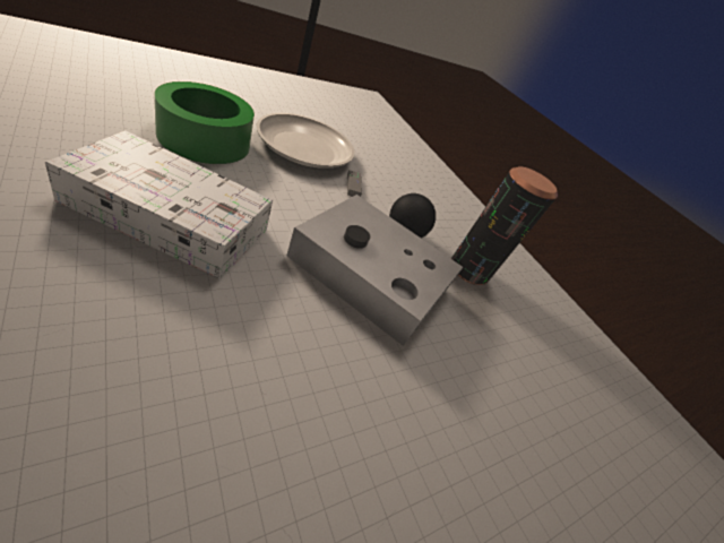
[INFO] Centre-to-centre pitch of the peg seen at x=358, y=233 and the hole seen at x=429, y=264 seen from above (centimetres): 8
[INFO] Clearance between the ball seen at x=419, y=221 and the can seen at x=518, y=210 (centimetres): 4
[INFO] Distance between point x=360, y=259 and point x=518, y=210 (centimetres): 17
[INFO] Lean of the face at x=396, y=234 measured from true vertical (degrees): 90
